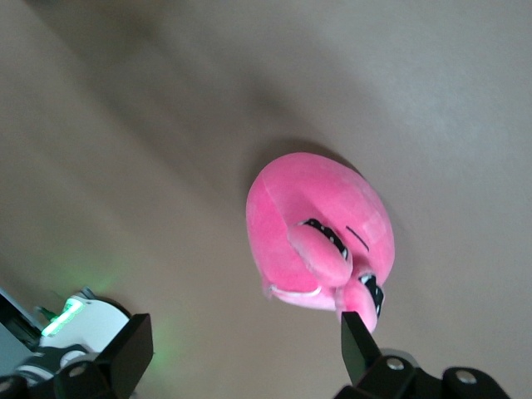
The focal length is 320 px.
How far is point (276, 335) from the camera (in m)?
0.52
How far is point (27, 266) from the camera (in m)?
0.64
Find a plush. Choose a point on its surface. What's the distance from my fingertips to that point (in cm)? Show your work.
Where the fingertips would meet: pixel (246, 317), depth ≈ 16.4 cm
Plush: pixel (320, 233), depth ≈ 25.7 cm
Forward = object depth - fingertip depth = 25.7 - 16.4 = 9.3 cm
Right of the fingertips ≈ 5.3 cm
Down from the fingertips ≈ -3.4 cm
Total distance = √(forward² + right² + down²) = √(9.3² + 5.3² + (-3.4)²) = 11.2 cm
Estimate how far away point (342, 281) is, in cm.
24.7
